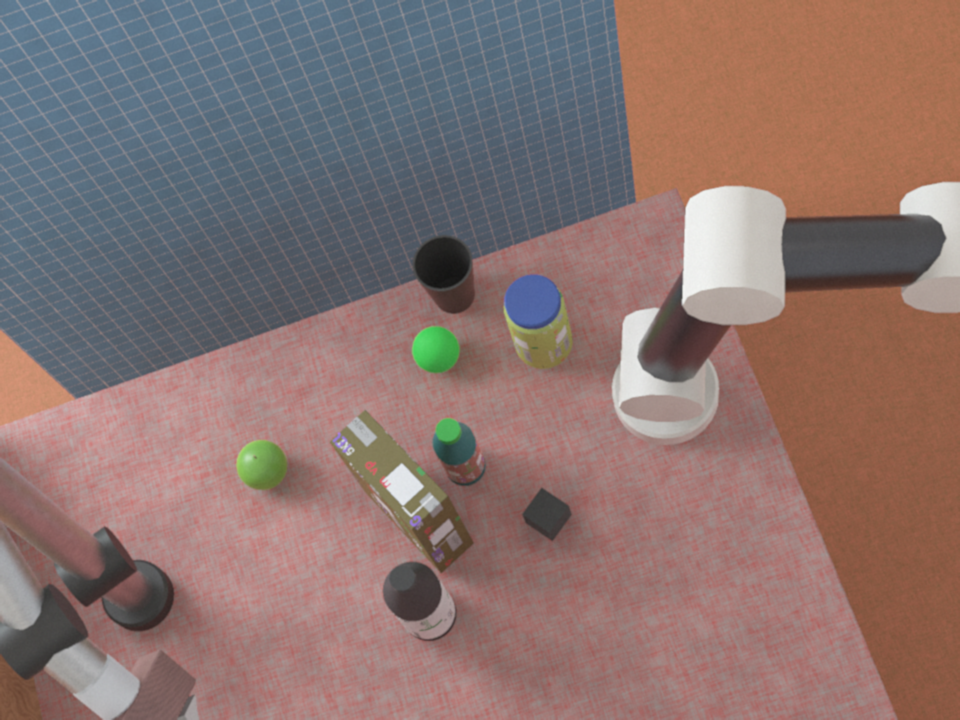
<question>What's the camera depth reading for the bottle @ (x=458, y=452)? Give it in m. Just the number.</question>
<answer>2.06</answer>
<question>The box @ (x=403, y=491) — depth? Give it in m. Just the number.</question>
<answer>1.95</answer>
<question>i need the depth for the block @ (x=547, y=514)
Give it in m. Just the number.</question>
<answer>2.10</answer>
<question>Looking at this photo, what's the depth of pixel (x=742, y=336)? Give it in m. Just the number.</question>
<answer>2.97</answer>
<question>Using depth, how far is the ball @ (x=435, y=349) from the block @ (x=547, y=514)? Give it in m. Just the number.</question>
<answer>0.26</answer>
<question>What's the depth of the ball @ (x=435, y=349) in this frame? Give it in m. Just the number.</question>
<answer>2.18</answer>
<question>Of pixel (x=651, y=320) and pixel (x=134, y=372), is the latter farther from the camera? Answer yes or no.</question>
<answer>yes</answer>
